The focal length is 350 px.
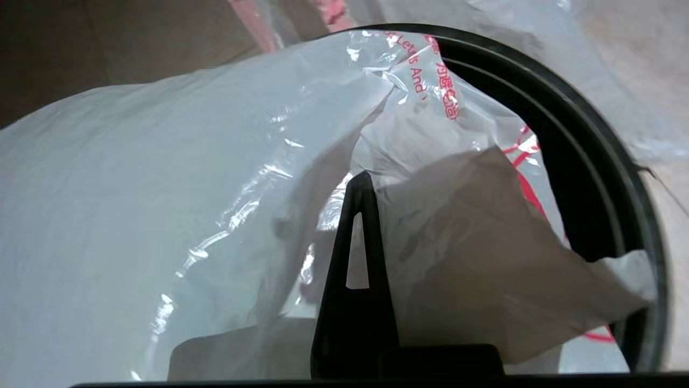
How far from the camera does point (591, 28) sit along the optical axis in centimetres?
45.6

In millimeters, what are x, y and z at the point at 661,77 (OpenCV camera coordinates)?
(401, -156, 435)

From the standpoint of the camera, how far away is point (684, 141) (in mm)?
421

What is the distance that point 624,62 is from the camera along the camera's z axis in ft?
1.459

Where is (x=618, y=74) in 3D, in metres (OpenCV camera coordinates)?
(0.354, -0.162, 0.444)

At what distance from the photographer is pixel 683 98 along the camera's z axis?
42.8cm

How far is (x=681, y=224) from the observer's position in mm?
393

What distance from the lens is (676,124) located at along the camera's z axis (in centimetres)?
42.6

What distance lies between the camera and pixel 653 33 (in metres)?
0.443

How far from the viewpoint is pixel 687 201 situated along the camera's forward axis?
1.338ft

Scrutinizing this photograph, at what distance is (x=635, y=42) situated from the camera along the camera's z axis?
445 millimetres

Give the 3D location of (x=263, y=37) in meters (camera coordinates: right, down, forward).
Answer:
(-0.132, -0.278, 0.598)
